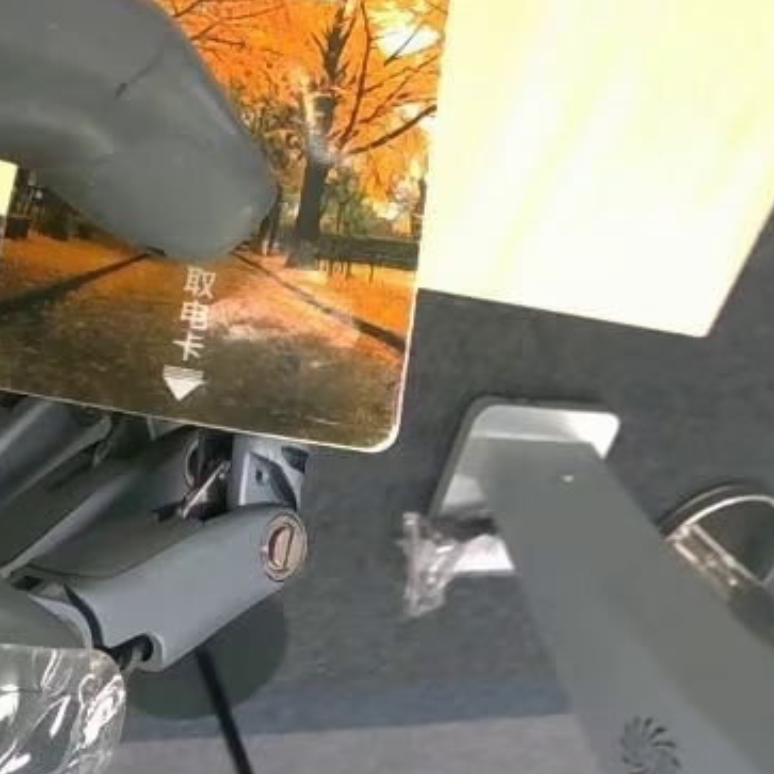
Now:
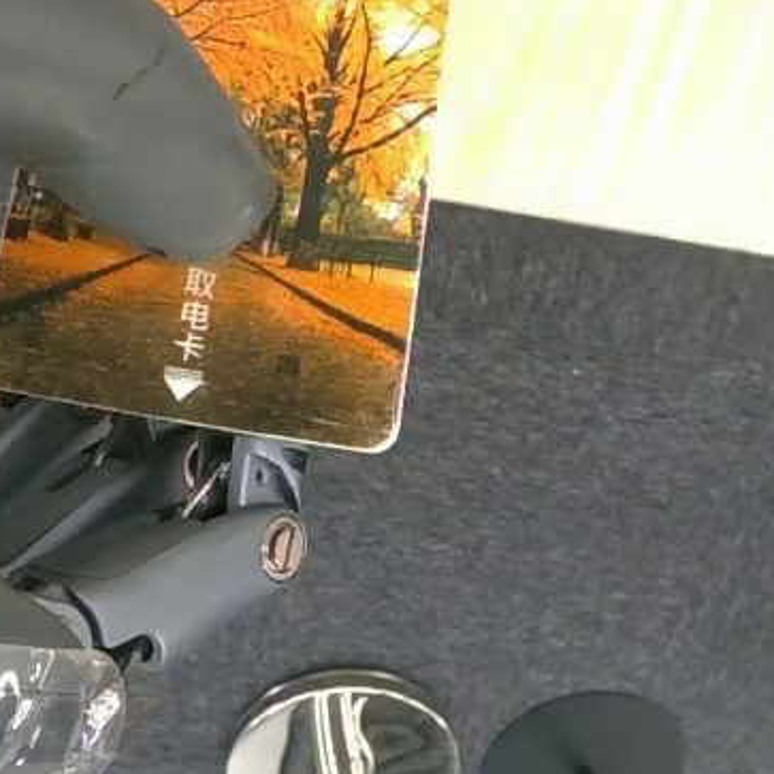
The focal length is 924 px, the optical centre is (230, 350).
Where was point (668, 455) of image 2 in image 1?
hidden
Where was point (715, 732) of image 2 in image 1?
[310, 611]
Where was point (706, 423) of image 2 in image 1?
hidden
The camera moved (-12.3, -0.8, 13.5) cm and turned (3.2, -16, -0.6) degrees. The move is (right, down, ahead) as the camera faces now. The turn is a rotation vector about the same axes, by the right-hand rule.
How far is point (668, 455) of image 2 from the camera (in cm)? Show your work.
Same point in image 1: hidden, so can't triangulate
Depth ≈ 100.5 cm
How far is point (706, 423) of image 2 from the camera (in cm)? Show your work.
Same point in image 1: hidden, so can't triangulate
Depth ≈ 99.1 cm
